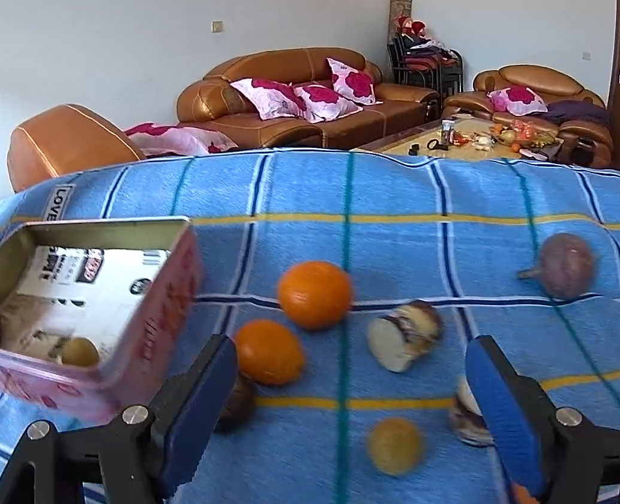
Operator: Estimate the depth separation of the spot at pixel (524,141) relative to the small yellow fruit at (394,445). Measure in cm.
Robot: about 142.8 cm
Operator: Estimate how far from the lens the spot at pixel (91,268) is. Measure in cm.
Robot: about 28.8 cm
Operator: How far from the small yellow fruit at (394,445) is the spot at pixel (91,268)? Measure in cm.
Robot: about 28.2 cm
Operator: Which is closer: the spot at pixel (417,405), the spot at pixel (510,0)?
Robot: the spot at pixel (417,405)
Operator: What is the depth value of the spot at pixel (289,1)? Measure in cm.
Robot: about 263.0 cm
Operator: Does the spot at pixel (104,71) appear deeper in the image than the spot at pixel (490,174)?
Robot: yes
Operator: In three-dimensional space, how far apart are the spot at pixel (524,141) and the spot at pixel (289,1)? Measure in cm.
Robot: about 229.9 cm
